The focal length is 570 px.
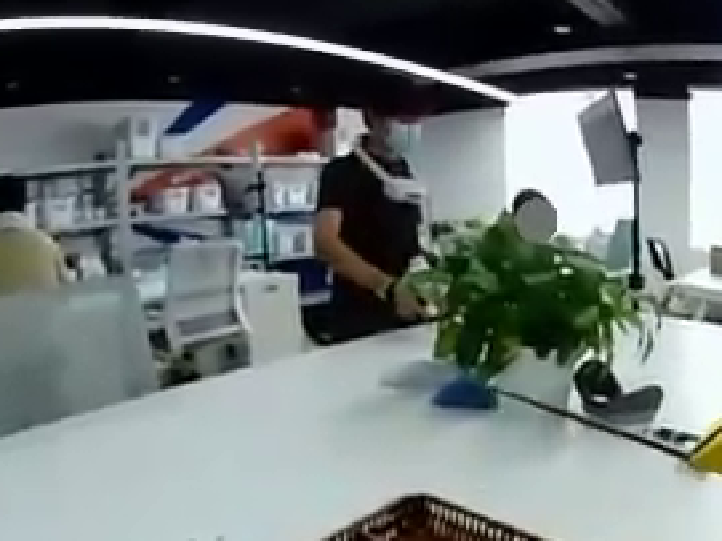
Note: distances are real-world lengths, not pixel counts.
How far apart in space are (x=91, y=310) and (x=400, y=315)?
2.973 ft

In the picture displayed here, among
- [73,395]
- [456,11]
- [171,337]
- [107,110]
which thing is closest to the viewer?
[73,395]

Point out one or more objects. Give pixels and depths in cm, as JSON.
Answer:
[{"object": "potted green plant", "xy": [531, 297], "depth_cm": 82.2}]

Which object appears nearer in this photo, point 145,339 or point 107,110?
point 145,339

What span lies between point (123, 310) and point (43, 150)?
4065 millimetres

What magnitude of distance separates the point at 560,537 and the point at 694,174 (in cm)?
514.3

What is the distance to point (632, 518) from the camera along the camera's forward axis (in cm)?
55.9

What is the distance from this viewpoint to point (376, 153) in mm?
1883

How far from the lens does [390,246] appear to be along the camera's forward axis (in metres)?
1.824

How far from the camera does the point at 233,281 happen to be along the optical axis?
3.066 m

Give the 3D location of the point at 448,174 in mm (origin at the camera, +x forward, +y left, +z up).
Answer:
(6402, -1002, 1130)

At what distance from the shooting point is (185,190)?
4.941m

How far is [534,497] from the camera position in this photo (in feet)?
2.072

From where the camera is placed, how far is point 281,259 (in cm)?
517.6

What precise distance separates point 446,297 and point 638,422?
0.382 metres

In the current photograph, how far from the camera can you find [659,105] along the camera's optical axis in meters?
4.804

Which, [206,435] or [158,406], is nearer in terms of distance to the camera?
[206,435]

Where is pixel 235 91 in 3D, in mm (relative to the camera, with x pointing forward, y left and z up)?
(5436, 1237, 1860)
